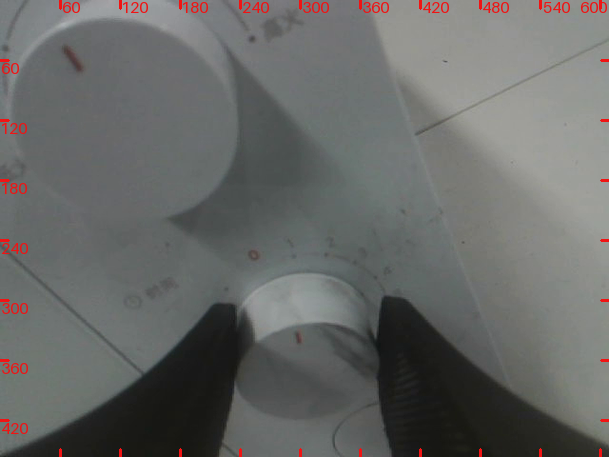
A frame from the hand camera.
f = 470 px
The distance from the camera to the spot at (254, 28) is 0.09 metres.
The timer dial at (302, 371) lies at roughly 0.11 metres from the camera.
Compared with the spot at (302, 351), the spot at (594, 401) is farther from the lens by 0.08 metres.
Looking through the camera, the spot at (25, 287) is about 0.11 metres away.
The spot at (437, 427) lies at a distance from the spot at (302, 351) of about 0.04 metres.
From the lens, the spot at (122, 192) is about 0.09 metres away.
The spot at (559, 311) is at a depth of 0.23 metres.
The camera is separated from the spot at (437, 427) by 0.07 metres.
